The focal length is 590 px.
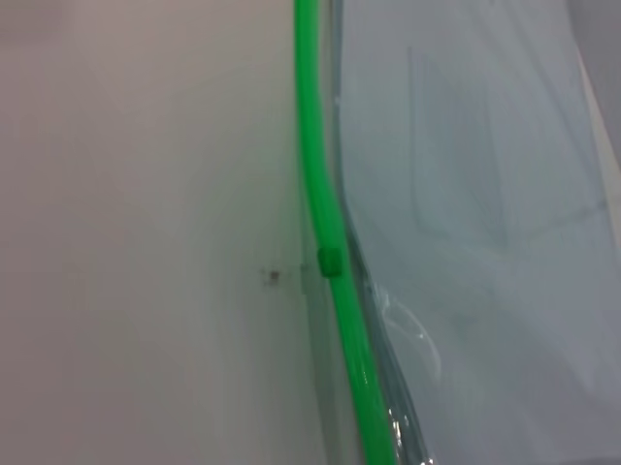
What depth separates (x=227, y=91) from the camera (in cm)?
21.3

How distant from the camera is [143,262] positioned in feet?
0.587

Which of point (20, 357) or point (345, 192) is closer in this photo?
point (20, 357)

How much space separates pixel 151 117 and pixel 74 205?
0.040 m

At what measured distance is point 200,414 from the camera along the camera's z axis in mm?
177

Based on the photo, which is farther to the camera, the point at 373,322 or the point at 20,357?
the point at 373,322

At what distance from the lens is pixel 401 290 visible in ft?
0.780

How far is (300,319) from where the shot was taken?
206 millimetres

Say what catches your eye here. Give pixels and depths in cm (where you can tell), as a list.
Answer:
- zipper (315, 184): 22.6 cm
- bag (485, 242)
- slider (330, 261): 22.0 cm

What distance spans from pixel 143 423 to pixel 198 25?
0.449 feet

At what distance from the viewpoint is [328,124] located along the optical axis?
0.782ft

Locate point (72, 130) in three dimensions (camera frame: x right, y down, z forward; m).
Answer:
(-0.073, -0.031, 0.177)

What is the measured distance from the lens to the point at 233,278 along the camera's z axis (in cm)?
19.5

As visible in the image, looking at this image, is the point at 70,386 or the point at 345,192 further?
the point at 345,192

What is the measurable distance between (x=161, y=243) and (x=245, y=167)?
4.3cm

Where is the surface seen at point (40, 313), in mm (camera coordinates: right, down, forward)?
(-74, 21, 159)

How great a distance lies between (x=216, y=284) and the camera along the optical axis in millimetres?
191

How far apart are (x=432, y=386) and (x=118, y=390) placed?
123mm
